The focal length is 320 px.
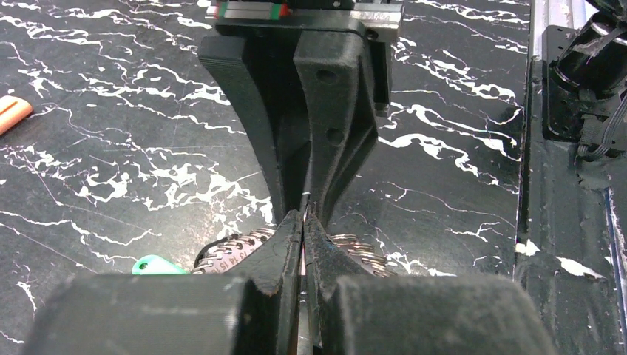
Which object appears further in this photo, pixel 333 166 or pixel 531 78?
pixel 531 78

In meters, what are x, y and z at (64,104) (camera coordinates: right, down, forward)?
(-0.249, -0.078, 0.324)

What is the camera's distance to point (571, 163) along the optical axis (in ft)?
0.960

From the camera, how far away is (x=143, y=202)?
0.262 metres

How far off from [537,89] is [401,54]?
6.01 inches

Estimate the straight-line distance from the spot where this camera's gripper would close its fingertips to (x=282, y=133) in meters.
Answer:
0.043

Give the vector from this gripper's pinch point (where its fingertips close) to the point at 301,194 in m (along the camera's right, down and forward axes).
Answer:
(-0.001, -0.009, 0.040)

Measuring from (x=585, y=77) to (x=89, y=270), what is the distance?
484 mm

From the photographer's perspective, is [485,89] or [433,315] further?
[485,89]

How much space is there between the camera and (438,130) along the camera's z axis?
31.0 centimetres

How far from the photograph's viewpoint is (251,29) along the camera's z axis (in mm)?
119

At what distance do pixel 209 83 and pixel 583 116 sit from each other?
38.1 cm

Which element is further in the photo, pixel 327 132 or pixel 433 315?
pixel 327 132

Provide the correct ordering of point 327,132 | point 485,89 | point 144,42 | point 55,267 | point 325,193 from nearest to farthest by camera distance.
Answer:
point 327,132 < point 325,193 < point 55,267 < point 485,89 < point 144,42

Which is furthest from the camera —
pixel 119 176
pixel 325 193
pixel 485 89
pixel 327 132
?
pixel 485 89

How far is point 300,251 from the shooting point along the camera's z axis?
0.325ft

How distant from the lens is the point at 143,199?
26.3cm

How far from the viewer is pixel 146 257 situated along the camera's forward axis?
0.234 metres

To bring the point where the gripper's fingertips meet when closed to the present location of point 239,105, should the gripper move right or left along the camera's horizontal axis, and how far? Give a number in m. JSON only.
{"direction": "left", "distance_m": 0.028}

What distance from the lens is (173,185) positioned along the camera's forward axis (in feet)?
0.892

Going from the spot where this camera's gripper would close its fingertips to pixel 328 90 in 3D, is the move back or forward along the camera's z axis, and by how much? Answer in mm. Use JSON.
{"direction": "back", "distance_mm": 31}

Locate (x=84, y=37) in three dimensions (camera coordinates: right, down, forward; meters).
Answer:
(-0.275, -0.177, 0.389)

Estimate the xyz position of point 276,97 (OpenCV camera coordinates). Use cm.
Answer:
(-1.4, -3.8, 14.6)

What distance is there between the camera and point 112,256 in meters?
0.236

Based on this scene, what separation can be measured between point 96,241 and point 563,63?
0.474m

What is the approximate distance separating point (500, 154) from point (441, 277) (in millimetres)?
311

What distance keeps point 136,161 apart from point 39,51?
230mm
